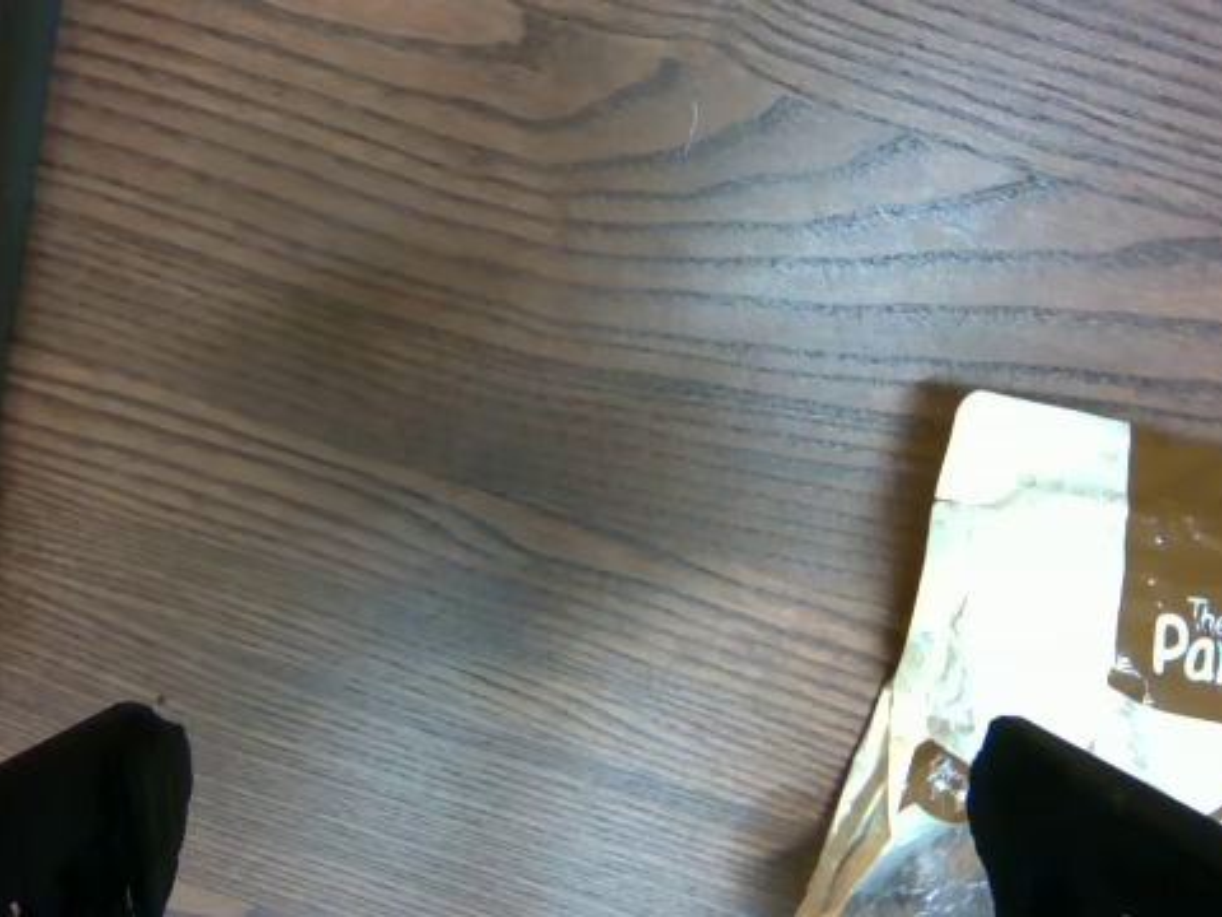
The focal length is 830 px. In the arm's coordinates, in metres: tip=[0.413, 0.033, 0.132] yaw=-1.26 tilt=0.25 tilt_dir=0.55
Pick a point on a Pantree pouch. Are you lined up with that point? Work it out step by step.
Pantree pouch: at (1141, 612)
Spot straight below the gripper: (598, 475)
Offset right in the picture ~ 0.130 m
Offset up in the picture ~ -0.021 m
Picture right, in the arm's axes = (cos(yaw), sin(yaw)) = (cos(-1.26), sin(-1.26)) = (0.306, -0.952)
Picture up, in the arm's axes = (-sin(yaw), cos(yaw)) = (0.952, 0.306)
Move = offset right * picture right + offset up * picture up = 0.130 * (0.306, -0.952) + (-0.021) * (0.952, 0.306) = (0.020, -0.130) m
Goal = tip + move = (0.413, 0.033) + (0.020, -0.130) = (0.433, -0.097) m
Length of the move = sqrt(0.020**2 + (-0.130)**2) = 0.132 m
Lined up (within 0.02 m)? 0.132 >= 0.02, so no
